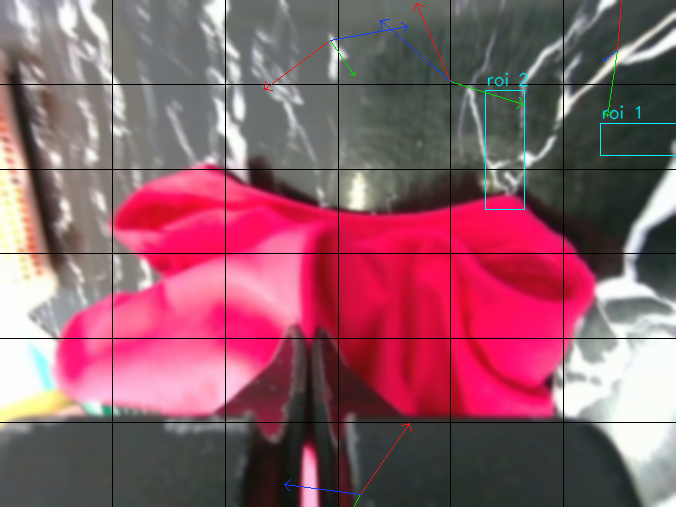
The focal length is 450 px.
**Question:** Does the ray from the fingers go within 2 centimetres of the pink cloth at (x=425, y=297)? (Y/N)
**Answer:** N.

